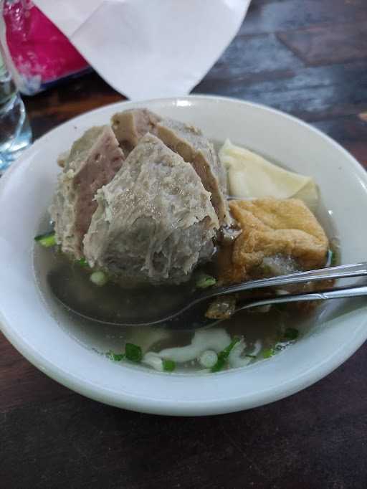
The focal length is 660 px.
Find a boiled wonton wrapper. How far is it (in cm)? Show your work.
Pixel: (264, 178)
Opposite edges: (221, 160), (317, 198)
Apparent size = √((317 - 221)² + (198 - 160)²) = 103 px
True size ≈ 5.3 cm
Distance = focal length × true size / apparent size = 660 × 5.3 / 103 = 34.0 cm
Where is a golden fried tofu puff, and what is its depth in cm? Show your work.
Pixel: (274, 240)
Opposite edges: (219, 270), (321, 229)
Apparent size = √((321 - 219)² + (270 - 229)²) = 110 px
True size ≈ 5.0 cm
Distance = focal length × true size / apparent size = 660 × 5.0 / 110 = 30.0 cm
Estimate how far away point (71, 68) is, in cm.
40.6
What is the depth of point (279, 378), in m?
0.238
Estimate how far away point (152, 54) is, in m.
0.414
